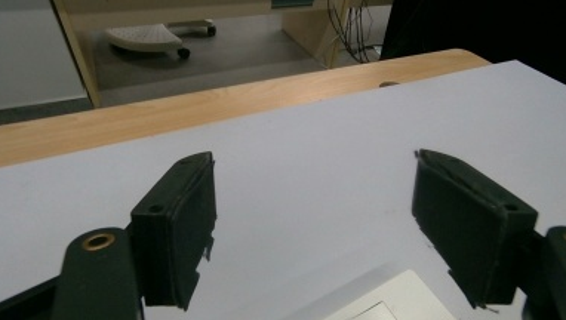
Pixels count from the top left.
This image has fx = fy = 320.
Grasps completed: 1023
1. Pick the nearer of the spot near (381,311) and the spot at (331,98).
spot near (381,311)
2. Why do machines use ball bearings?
They reduce friction between moving parts so that shafts and wheels turn smoothly.
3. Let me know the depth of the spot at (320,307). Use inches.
9
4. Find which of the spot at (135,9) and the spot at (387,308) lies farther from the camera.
spot at (135,9)
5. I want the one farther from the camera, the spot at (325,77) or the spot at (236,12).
spot at (236,12)
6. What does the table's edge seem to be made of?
Wood
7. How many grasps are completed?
1023 grasps
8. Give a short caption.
Two dark gripper jaws are open above a pale tabletop, with a white object below.
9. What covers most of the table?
A plain white sheet or board
